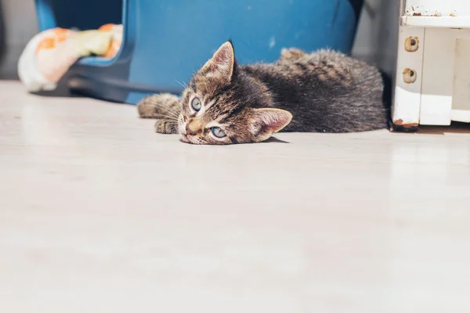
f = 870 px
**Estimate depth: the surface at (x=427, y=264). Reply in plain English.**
Roughly 628mm from the viewpoint.

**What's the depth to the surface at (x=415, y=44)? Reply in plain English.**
Depth: 970mm.

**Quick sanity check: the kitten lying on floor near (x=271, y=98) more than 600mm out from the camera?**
yes

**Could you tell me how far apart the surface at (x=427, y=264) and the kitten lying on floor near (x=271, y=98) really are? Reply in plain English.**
Roughly 360mm.

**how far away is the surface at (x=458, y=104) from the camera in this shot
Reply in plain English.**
Somewhere near 992mm.

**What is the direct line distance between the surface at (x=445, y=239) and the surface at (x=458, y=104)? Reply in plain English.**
365mm

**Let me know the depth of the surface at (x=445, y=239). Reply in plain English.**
Maybe 661mm.

